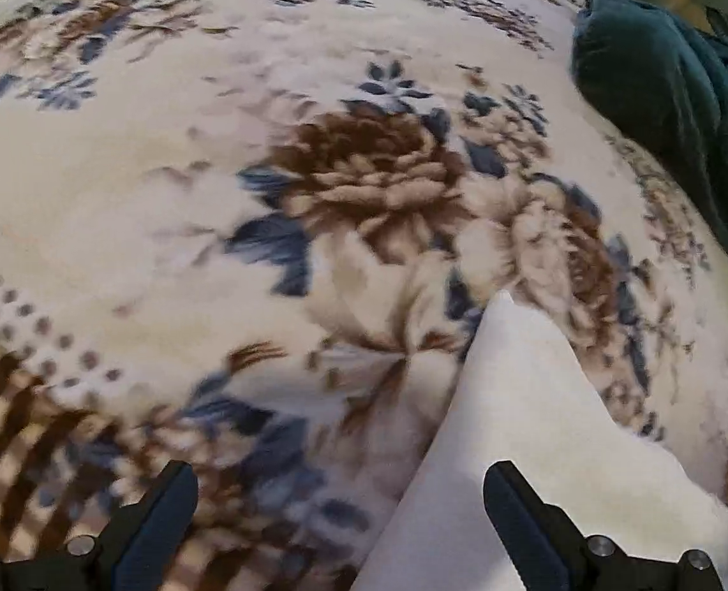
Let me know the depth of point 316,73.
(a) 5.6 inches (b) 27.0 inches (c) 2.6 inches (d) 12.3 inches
(d)
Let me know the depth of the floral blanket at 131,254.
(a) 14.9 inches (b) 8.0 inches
(b)
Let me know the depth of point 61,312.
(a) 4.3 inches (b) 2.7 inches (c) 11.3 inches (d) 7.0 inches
(d)
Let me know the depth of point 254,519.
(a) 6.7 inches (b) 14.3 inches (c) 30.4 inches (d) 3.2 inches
(a)
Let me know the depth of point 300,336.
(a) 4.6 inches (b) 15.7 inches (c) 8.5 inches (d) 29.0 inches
(c)
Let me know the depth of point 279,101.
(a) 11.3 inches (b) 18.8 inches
(a)
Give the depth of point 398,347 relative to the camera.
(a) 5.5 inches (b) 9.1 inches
(b)
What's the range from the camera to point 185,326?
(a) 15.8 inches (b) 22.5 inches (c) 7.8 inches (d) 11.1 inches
(c)
